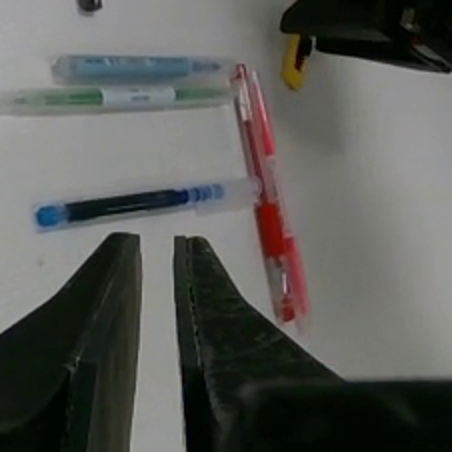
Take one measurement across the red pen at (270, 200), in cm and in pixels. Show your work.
Actual span ≈ 15.1 cm
Edge pixels: (243, 64), (294, 320)
Apparent span = sqrt((294 - 243)^2 + (320 - 64)^2) = 261 px
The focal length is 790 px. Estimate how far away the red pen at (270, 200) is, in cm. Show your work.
Depth = focal length * actual span / apparent span = 790 * 15.1 / 261 = 45.7 cm
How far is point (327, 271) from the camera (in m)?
0.473
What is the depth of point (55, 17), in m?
0.382
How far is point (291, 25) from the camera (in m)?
0.466
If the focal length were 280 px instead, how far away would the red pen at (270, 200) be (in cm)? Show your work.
Depth = focal length * actual span / apparent span = 280 * 15.1 / 261 = 16.2 cm
